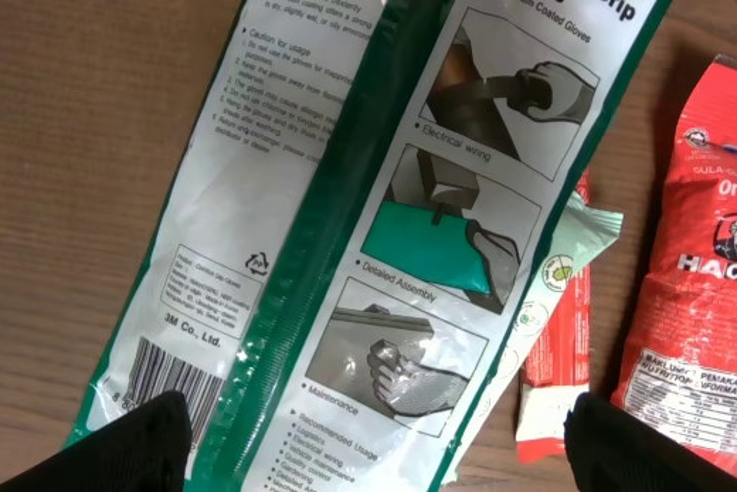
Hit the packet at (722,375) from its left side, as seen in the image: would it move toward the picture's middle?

no

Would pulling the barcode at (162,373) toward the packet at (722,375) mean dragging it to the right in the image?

yes

